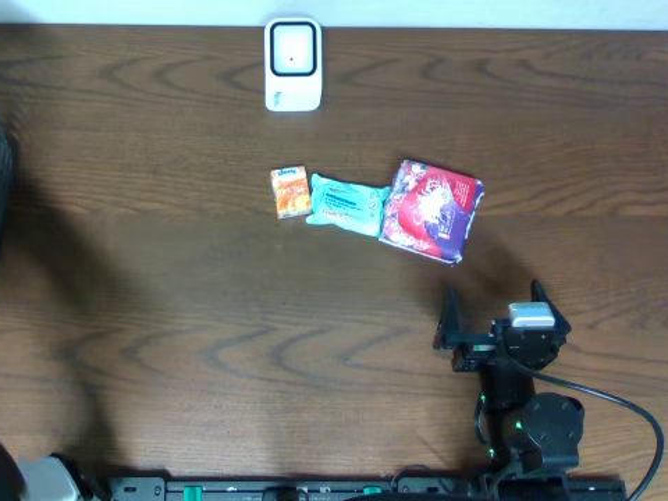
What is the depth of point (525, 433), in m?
0.601
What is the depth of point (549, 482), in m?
0.653
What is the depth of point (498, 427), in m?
0.674
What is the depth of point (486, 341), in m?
0.699
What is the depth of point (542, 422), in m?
0.596
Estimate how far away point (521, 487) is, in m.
0.644
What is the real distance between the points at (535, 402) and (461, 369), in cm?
14.4
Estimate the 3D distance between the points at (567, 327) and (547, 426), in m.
0.149
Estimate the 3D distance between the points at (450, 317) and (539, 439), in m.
0.169
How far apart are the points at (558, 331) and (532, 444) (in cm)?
15.8
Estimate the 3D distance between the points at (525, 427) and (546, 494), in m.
0.095
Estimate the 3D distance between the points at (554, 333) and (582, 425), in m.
0.139
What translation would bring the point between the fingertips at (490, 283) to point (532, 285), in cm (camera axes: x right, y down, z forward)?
4.7, 0.3, -0.8
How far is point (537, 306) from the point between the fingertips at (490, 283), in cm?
6.0
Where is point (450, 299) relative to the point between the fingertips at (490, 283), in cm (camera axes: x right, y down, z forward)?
-5.6, 1.8, -2.3
